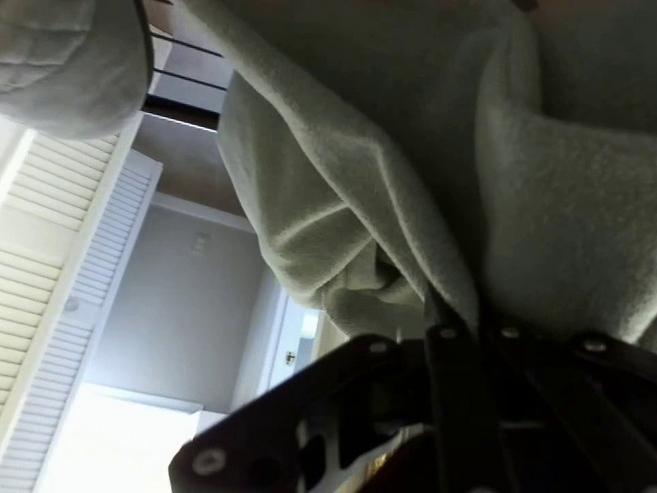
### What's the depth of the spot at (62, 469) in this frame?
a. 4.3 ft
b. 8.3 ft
b

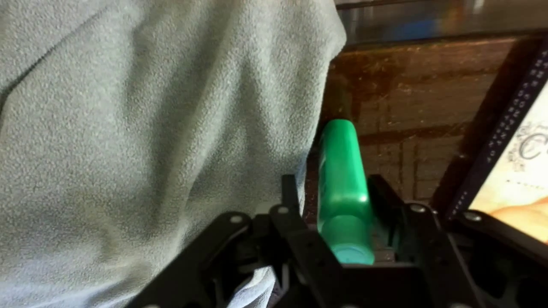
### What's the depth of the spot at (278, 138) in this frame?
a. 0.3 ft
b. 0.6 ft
b

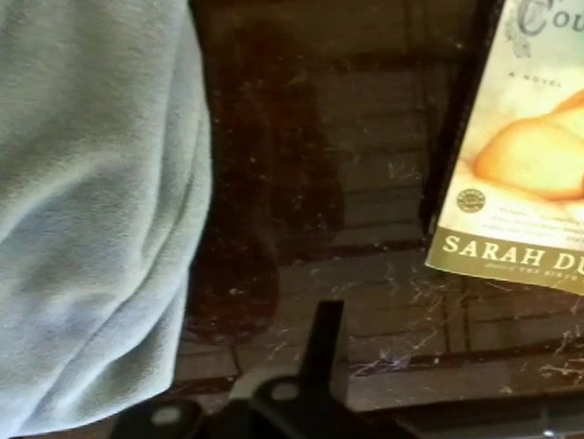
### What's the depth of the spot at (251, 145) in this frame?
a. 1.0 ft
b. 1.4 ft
a

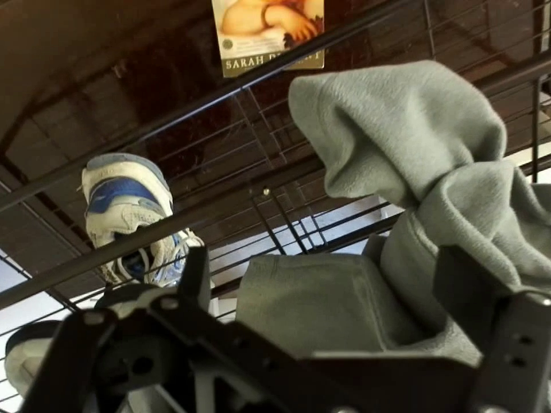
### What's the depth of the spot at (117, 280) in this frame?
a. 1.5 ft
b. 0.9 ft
a

